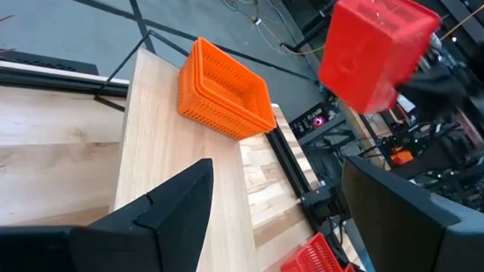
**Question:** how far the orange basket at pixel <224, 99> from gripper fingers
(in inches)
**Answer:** 11.5

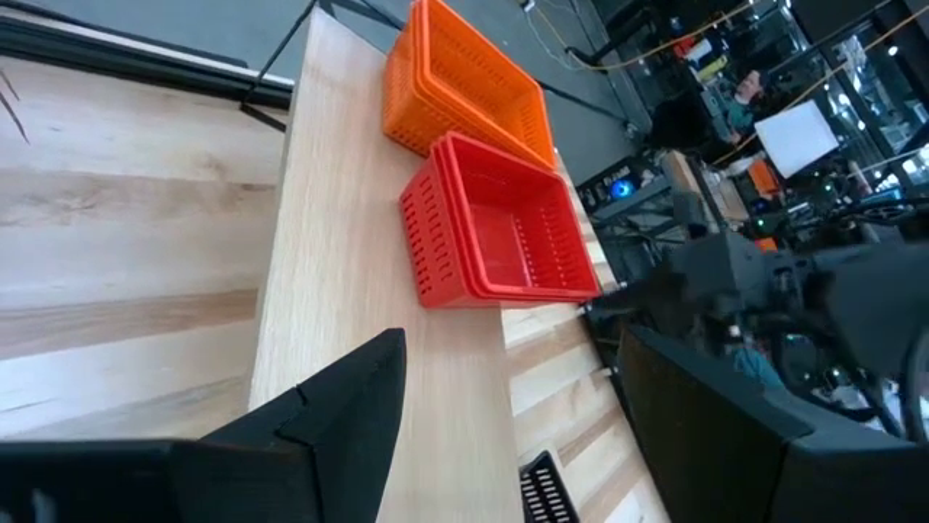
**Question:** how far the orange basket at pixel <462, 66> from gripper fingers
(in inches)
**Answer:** 15.5

